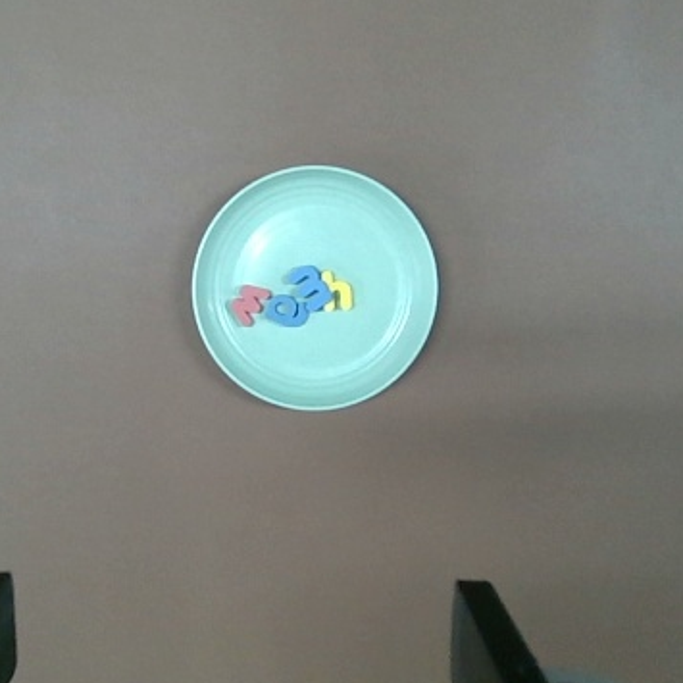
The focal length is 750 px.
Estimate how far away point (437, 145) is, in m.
0.619
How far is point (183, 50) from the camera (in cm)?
61.0
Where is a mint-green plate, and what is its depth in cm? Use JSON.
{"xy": [333, 220], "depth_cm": 62.1}
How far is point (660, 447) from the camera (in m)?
0.650
